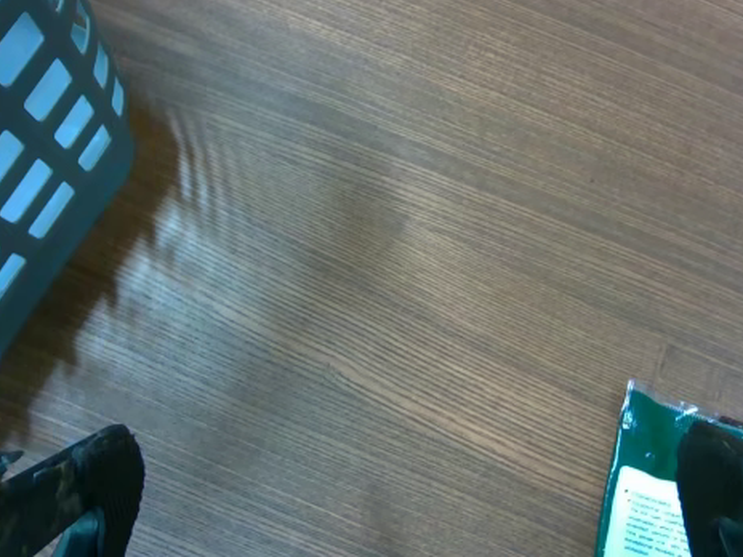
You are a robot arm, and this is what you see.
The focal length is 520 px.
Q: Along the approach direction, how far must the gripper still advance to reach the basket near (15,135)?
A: 4.6 in
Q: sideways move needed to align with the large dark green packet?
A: 5.1 in right
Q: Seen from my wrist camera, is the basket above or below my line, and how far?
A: 1.3 in up
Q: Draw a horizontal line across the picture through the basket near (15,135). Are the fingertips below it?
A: yes
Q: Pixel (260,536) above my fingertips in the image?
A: no
